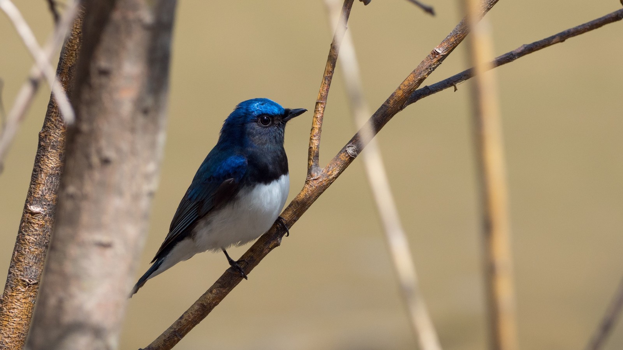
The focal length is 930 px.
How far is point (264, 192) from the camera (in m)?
0.50
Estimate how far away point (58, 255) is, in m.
0.28
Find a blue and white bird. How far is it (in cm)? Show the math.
Position in the image: (232, 188)
Opposite edges: (133, 293), (285, 109)
Span in pixels = √((285 - 133)² + (293 - 109)²) = 239 px
Actual span ≈ 13.3 cm
Depth = focal length · actual span / span in pixels = 930 · 13.3 / 239 = 51.8 cm
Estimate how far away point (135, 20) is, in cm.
27.6
